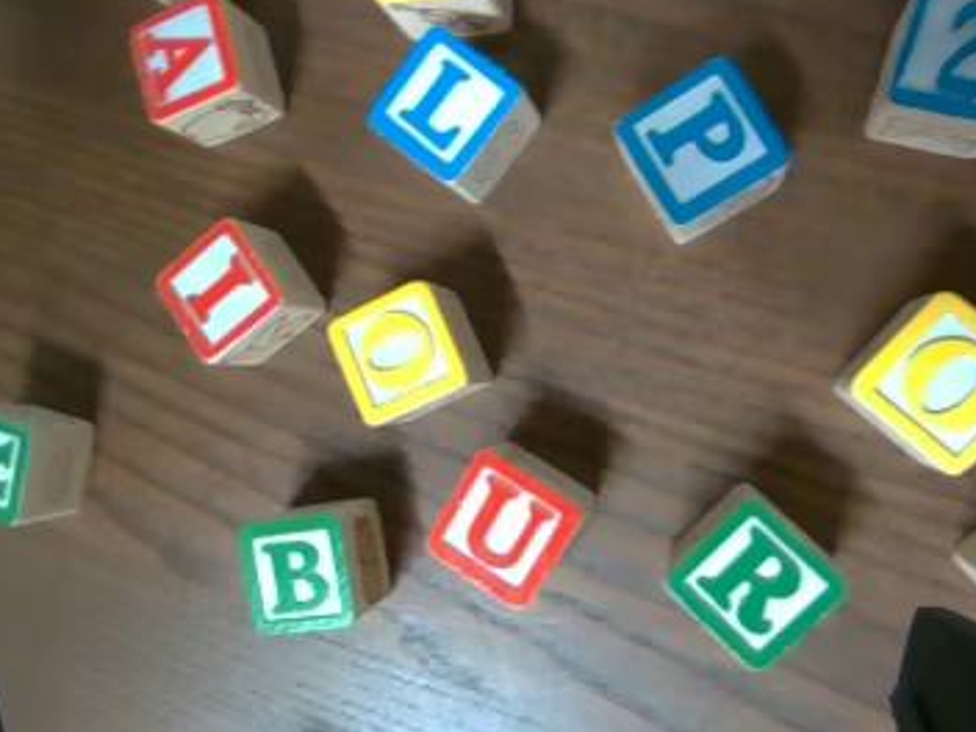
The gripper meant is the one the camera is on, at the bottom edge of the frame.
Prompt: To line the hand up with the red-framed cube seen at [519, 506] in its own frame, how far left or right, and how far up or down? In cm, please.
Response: 2.4 cm to the right and 4.7 cm down

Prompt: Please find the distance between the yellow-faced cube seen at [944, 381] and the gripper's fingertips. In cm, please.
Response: 15.4 cm

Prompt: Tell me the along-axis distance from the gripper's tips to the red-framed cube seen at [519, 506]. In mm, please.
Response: 117 mm

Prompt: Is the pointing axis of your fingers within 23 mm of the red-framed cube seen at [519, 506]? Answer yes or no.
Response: No

